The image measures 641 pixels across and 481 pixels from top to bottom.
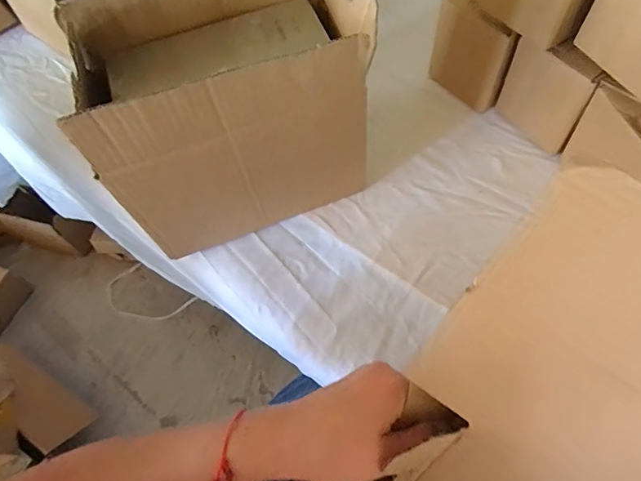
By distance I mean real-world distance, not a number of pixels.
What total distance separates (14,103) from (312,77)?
558 mm

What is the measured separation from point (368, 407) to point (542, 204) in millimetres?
162

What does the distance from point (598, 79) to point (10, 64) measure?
80.7cm

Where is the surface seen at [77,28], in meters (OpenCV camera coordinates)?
(-0.213, -0.187, 0.398)

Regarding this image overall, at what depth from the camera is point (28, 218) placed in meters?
1.18

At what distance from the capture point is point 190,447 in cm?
31.4

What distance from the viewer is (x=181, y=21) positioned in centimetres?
43.3

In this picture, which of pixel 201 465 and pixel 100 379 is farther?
pixel 100 379

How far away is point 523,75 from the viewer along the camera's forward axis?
0.51 m

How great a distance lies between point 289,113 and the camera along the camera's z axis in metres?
0.38

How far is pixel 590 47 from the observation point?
422 millimetres

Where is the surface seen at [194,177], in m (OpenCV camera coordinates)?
(-0.115, -0.058, 0.419)

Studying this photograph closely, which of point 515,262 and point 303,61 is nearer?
point 515,262

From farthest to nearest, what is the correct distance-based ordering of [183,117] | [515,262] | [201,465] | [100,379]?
[100,379] → [183,117] → [201,465] → [515,262]

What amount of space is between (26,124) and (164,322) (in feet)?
2.10

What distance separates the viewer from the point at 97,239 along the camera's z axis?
1178mm

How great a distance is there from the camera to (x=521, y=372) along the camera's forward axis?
26.9 centimetres

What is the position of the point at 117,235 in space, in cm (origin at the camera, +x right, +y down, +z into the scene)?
(-39.7, -1.2, 90.9)

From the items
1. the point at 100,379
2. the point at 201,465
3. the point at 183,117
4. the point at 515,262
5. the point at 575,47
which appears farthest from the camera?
the point at 100,379

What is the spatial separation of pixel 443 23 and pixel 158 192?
0.39 meters

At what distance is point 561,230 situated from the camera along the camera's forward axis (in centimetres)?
23.5

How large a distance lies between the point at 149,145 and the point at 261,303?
0.678ft

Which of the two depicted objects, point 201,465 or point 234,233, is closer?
point 201,465
